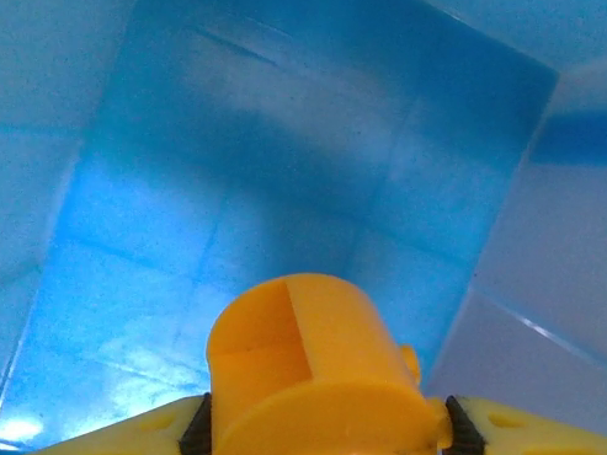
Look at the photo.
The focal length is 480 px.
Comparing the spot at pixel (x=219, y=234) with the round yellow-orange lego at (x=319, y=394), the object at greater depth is the spot at pixel (x=219, y=234).
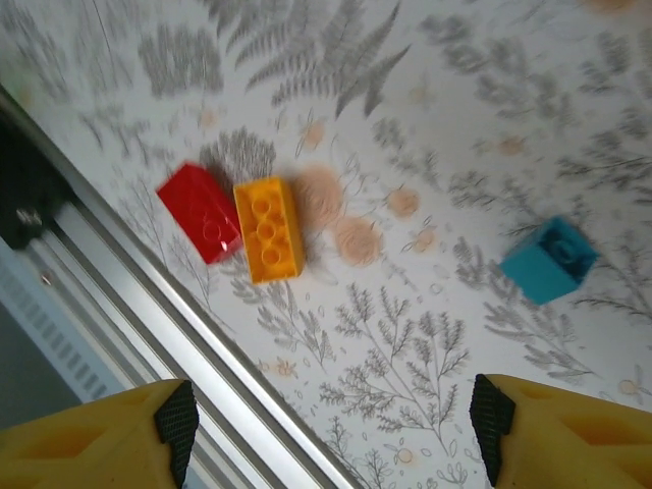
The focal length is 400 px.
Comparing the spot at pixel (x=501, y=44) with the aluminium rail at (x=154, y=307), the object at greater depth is the aluminium rail at (x=154, y=307).
